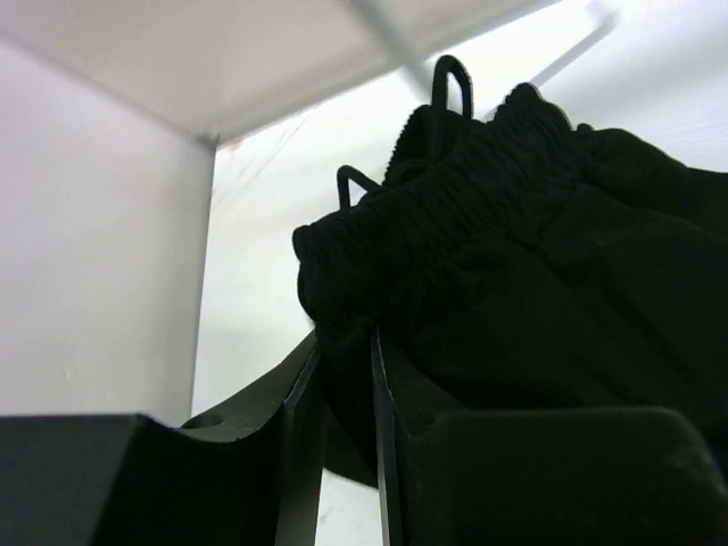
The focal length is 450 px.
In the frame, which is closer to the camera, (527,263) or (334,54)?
(527,263)

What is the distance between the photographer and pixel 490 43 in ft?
1.794

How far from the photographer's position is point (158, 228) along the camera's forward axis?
776mm

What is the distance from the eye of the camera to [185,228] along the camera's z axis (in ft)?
2.703

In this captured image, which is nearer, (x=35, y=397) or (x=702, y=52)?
(x=702, y=52)

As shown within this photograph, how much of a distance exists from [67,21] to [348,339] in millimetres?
704

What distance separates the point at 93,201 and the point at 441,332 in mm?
693

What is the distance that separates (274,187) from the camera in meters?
0.713

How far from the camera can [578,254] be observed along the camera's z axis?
0.626ft

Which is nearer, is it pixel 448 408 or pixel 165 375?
pixel 448 408

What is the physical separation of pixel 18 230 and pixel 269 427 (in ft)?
2.289

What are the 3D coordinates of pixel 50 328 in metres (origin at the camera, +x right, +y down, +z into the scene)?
(-0.437, 0.072, 0.616)

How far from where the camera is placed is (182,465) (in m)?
0.039

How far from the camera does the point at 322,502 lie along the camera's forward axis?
1.780 feet

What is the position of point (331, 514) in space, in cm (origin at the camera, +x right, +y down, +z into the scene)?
(-4.1, 28.4, 53.2)

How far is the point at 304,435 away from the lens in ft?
0.282

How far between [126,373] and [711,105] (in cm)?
81.2
